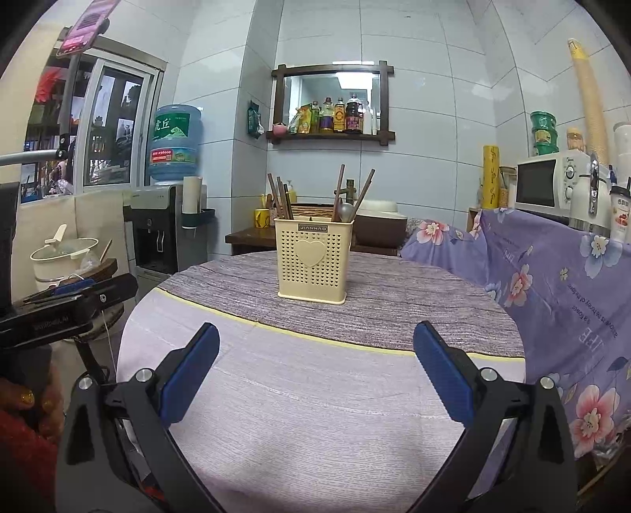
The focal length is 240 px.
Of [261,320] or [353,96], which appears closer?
[261,320]

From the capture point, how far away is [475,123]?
3.584ft

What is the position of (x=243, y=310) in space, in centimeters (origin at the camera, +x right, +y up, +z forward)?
(-12.9, -9.8, 40.9)

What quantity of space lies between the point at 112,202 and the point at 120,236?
18.0 centimetres

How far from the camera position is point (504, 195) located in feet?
3.122

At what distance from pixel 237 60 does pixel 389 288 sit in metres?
1.325

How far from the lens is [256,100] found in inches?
46.50

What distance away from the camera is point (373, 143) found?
128.6cm

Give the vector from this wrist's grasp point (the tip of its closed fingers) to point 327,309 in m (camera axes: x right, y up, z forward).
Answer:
(0.020, -0.061, 0.300)

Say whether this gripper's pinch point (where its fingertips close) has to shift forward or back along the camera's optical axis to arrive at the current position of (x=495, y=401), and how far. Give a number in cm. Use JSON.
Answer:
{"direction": "back", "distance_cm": 8.1}

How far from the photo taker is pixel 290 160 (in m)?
1.419

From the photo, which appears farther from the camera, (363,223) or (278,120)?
(278,120)

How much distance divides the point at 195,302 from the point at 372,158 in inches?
48.70

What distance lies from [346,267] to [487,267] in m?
0.827

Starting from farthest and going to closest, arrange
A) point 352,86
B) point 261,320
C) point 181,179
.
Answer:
1. point 352,86
2. point 181,179
3. point 261,320

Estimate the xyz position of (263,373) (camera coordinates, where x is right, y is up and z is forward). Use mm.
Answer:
(-62, -140, 257)

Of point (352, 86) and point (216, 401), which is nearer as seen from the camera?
point (216, 401)

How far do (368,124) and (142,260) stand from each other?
142.0 cm

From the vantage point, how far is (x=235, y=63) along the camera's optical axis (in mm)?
942

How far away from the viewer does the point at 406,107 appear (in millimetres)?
1182

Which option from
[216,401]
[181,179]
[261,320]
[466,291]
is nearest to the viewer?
[216,401]

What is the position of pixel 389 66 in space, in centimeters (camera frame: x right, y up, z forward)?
(44.8, 114.6, 109.5)

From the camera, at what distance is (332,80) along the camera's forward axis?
4.060 feet

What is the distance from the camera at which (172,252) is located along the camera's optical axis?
3.189 ft

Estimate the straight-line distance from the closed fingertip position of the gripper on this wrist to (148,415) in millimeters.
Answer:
98

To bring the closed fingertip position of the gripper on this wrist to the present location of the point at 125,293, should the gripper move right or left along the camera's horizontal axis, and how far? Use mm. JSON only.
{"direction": "left", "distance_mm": 137}

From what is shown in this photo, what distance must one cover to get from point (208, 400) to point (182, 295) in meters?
0.298
